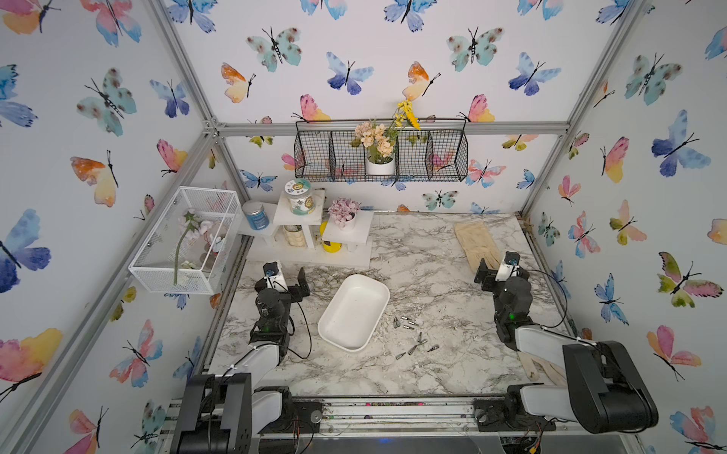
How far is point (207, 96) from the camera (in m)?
0.89
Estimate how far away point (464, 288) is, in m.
1.01
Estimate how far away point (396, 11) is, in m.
0.74
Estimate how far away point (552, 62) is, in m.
0.83
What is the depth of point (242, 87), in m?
0.87
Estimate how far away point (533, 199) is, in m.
1.19
